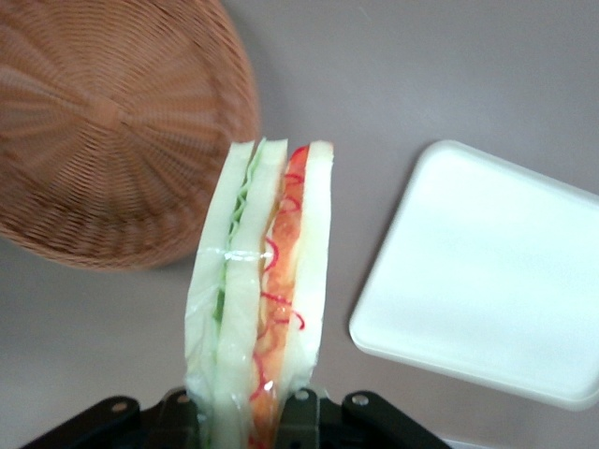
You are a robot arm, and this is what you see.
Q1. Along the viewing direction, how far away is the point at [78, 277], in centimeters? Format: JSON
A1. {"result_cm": 40.8}

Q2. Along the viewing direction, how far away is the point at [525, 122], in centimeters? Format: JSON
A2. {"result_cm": 39.4}

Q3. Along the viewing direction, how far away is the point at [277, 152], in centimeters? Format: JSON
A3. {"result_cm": 14.3}

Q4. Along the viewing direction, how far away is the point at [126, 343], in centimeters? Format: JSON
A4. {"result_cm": 43.7}

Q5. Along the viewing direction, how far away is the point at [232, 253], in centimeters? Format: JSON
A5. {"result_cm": 11.8}

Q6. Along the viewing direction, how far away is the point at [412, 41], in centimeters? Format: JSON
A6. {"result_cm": 36.4}

